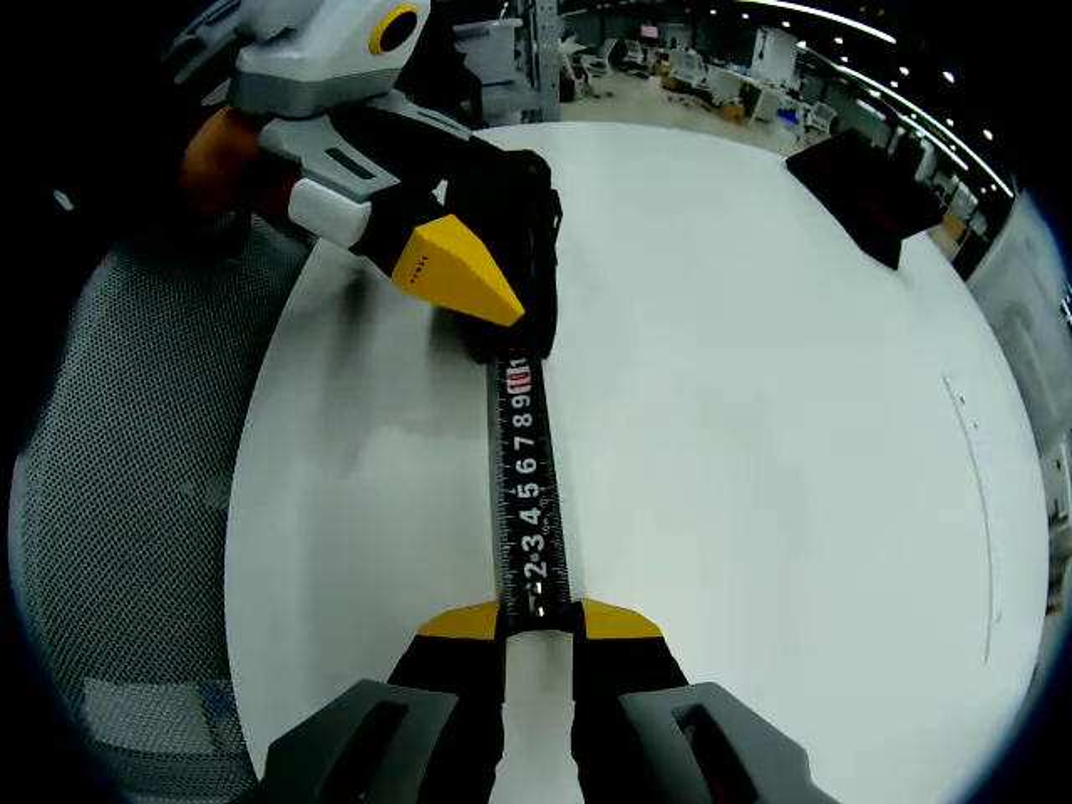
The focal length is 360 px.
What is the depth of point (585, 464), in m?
0.152
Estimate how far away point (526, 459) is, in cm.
12.7
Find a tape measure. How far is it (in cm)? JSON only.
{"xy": [530, 543], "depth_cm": 11.4}
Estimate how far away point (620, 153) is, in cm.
30.9
